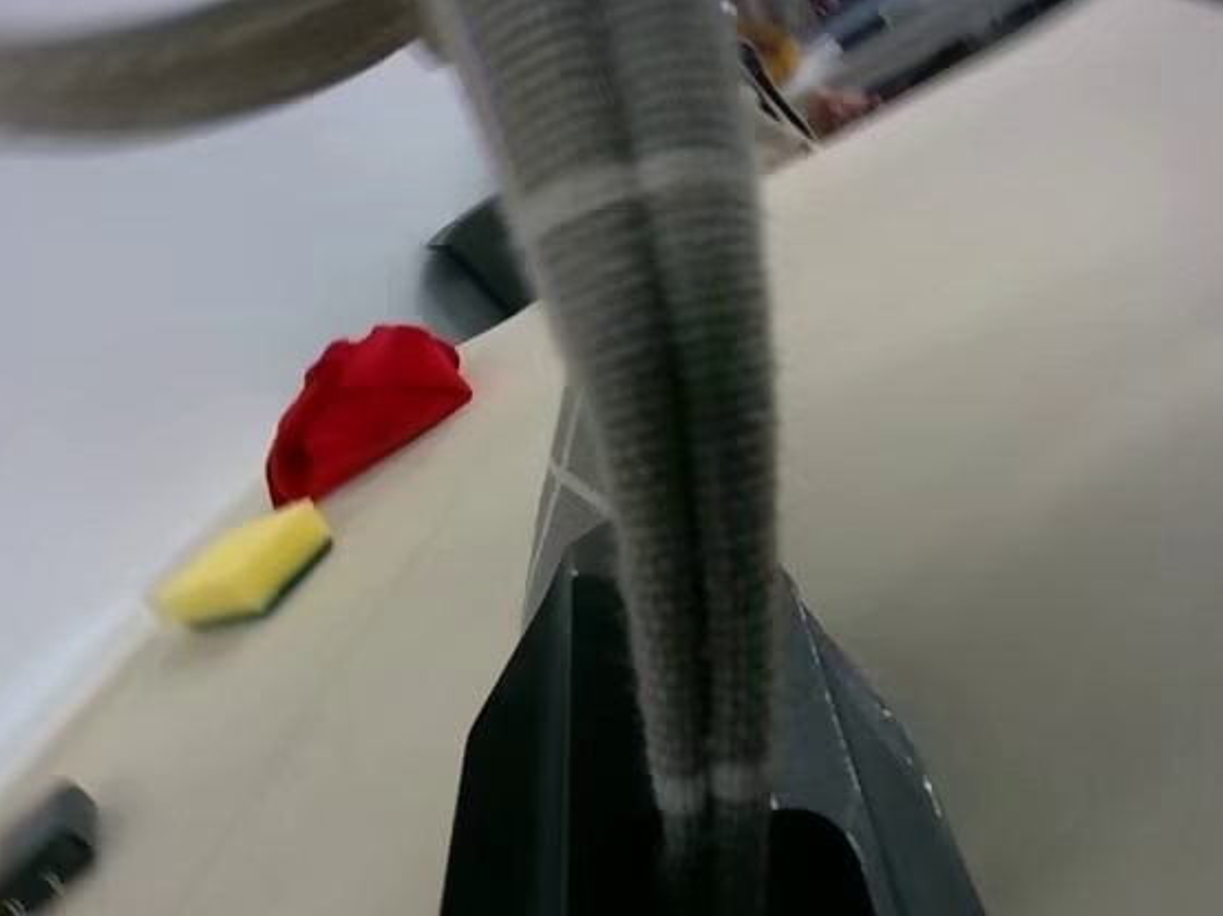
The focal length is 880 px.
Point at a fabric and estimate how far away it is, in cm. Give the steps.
Position in the image: (387, 387)
Edges: (268, 459), (446, 344)
Size in the image = √((446 - 268)² + (459 - 344)²) = 212 px
Actual size ≈ 15.8 cm
Distance = focal length · actual size / size in the image = 880 · 15.8 / 212 = 65.6 cm
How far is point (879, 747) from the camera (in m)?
0.065
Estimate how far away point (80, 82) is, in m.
0.084
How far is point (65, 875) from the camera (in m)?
0.337
